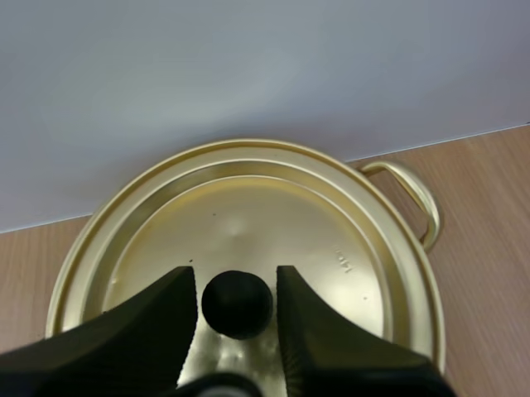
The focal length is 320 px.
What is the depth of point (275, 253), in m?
0.155
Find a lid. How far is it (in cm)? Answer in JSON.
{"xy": [251, 206], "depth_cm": 16.4}
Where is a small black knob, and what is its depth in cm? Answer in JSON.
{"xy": [236, 297], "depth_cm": 11.6}
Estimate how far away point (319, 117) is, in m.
0.182
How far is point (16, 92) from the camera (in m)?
0.115
